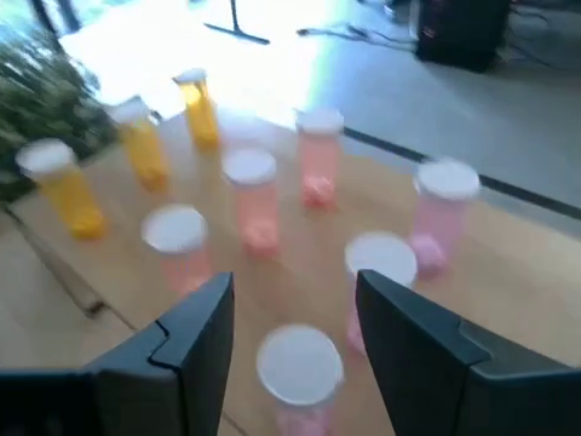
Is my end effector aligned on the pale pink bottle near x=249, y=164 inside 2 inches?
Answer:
Yep.
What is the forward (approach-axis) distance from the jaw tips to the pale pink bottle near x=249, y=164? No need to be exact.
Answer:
4 inches.
